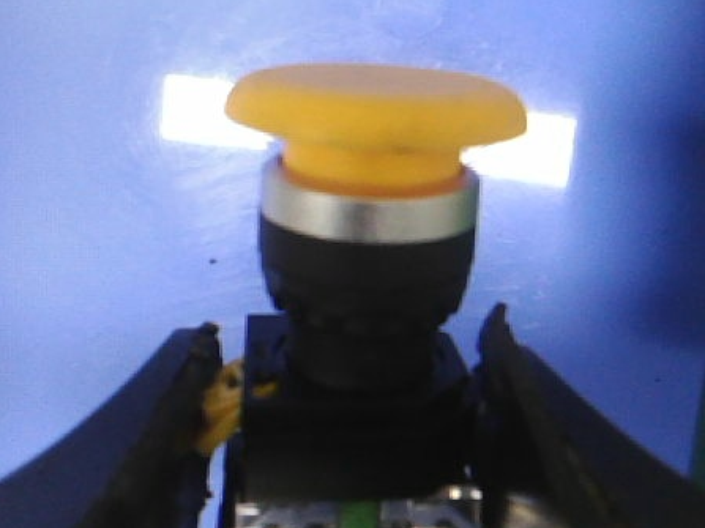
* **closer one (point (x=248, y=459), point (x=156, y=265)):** point (x=248, y=459)
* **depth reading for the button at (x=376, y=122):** 9 centimeters
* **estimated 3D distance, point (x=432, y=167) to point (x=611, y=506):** 5 centimeters
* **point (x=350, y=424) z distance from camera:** 11 centimeters
